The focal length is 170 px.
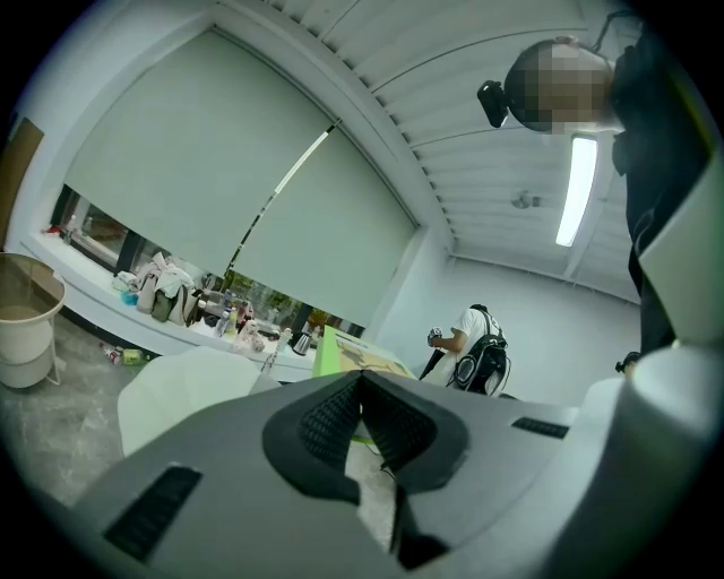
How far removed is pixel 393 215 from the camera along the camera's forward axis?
85.48 inches

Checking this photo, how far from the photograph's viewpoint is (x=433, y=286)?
9.792ft

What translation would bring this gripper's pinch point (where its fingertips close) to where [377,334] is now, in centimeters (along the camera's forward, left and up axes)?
(213.4, -21.6, -56.3)

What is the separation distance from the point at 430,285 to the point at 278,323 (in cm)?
246.3

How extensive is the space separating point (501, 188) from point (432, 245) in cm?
133.2

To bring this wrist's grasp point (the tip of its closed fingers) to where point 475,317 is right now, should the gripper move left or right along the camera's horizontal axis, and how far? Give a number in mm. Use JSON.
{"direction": "right", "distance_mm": 836}

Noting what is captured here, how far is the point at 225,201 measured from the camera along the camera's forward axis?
1.009 metres

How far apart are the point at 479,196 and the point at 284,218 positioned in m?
2.327

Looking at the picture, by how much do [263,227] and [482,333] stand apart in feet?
6.144

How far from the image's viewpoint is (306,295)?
1.639 m

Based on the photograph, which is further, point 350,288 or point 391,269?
point 391,269

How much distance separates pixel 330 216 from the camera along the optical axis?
1.609 metres

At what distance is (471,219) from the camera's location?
2.270m

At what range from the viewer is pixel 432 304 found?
3.007 meters

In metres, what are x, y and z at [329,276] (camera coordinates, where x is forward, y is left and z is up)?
(1.771, 0.324, 0.127)

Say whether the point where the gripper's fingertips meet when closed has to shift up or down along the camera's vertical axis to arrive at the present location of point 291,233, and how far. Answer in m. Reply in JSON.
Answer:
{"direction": "up", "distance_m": 0.541}

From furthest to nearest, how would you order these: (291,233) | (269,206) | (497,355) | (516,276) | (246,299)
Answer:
(516,276) > (246,299) > (291,233) > (269,206) > (497,355)

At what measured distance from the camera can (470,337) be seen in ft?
3.540

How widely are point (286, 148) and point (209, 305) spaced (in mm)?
1592

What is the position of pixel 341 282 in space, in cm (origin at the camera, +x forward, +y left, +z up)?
(187.6, 21.6, 7.1)

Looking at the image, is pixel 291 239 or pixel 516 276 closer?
pixel 291 239

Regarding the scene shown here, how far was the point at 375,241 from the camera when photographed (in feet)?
6.781

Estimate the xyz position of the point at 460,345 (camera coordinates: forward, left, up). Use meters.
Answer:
(1.064, -0.703, -0.400)

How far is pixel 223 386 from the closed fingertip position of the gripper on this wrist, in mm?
1107

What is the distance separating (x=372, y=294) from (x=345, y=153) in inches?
67.17

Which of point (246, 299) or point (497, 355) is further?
point (246, 299)

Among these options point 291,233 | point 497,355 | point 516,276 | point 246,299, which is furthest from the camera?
point 516,276
